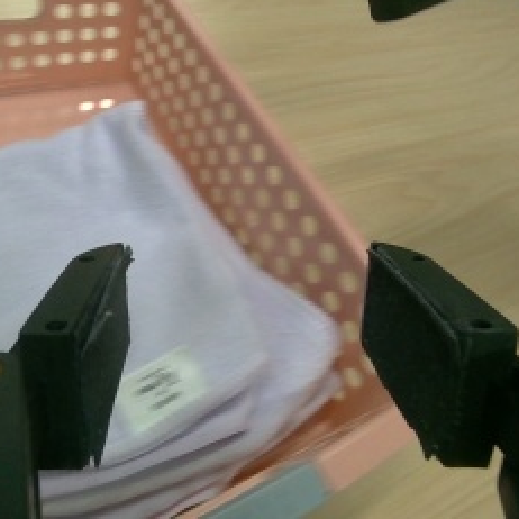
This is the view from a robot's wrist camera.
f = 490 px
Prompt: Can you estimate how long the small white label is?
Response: I'd put the small white label at 31 millimeters.

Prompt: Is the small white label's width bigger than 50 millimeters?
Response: No.

